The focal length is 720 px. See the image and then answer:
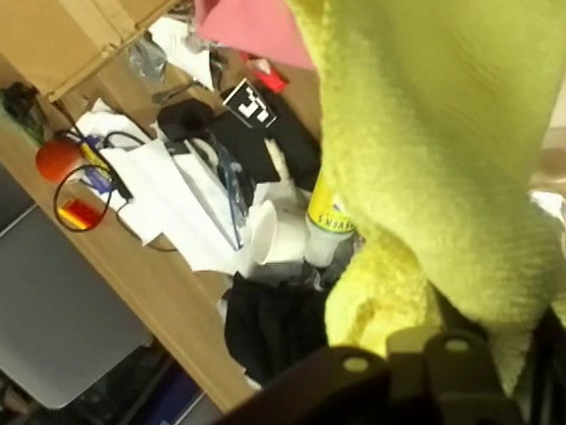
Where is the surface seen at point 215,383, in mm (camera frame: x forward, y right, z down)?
(1830, -167, 430)

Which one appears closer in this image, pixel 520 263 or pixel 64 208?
pixel 520 263

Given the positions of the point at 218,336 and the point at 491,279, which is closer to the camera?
the point at 491,279

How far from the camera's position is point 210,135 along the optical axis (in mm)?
1044

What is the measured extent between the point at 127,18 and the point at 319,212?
426mm

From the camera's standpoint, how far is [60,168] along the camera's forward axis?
1.318 metres

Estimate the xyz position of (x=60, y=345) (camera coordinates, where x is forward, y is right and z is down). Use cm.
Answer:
(180.9, -53.7, 32.3)

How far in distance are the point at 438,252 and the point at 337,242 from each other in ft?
2.689

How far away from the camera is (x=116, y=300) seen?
1900 millimetres

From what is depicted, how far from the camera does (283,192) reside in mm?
1024

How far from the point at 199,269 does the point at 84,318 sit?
619 millimetres

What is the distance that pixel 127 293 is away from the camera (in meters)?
1.707

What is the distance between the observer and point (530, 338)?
136 millimetres

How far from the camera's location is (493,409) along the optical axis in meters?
0.099

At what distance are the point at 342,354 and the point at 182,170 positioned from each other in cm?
101.7

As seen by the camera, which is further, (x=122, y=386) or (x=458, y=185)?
(x=122, y=386)

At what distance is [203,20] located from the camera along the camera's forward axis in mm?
386

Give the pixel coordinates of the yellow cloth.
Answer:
(446, 85)
